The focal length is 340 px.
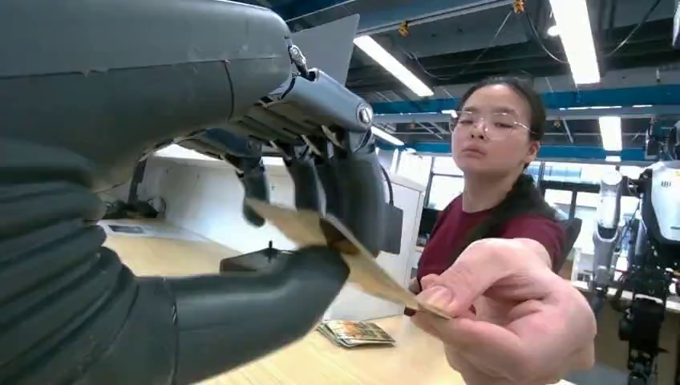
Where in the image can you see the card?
(354, 260)

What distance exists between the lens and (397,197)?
58.6cm

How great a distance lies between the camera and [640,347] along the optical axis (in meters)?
1.54

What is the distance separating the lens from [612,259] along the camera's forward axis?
66.78 inches

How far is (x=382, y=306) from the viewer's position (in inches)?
23.55

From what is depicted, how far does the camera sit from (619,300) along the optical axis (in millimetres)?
1654

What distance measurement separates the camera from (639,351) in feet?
5.05

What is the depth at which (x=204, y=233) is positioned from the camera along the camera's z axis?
108.1 cm

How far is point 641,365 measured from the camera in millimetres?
1524
